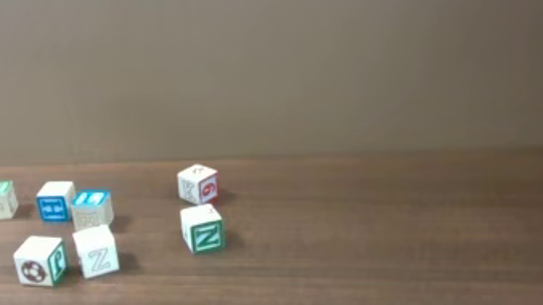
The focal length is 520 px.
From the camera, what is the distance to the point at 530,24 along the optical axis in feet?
1.943

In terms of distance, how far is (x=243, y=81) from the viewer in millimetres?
603

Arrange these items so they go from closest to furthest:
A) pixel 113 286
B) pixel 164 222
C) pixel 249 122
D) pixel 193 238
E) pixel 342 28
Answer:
pixel 113 286 < pixel 193 238 < pixel 164 222 < pixel 342 28 < pixel 249 122

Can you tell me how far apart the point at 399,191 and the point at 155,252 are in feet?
0.840

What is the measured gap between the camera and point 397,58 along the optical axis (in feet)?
1.973

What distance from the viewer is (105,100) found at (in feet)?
1.981

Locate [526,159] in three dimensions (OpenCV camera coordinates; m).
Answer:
(0.277, 0.009, 0.615)

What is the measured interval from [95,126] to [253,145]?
194 mm

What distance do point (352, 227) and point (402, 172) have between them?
131 millimetres

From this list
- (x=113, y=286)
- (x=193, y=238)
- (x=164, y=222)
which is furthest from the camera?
(x=164, y=222)

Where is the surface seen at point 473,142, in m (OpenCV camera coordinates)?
(0.232, -0.011, 0.647)

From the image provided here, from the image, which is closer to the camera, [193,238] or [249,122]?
[193,238]

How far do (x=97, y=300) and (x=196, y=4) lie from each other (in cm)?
33.2

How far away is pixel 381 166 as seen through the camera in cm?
60.8

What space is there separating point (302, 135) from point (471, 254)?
248 mm

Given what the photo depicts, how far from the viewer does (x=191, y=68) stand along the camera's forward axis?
23.36 inches

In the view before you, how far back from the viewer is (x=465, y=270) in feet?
1.398

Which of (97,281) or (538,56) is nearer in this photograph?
(97,281)

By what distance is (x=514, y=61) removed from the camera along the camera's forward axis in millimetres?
608

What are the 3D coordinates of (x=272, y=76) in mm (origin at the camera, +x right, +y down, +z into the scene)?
(-1, -86, 602)

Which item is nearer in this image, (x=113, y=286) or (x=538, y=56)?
(x=113, y=286)

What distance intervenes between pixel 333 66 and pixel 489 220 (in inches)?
8.97

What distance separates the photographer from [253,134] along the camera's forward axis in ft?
2.069
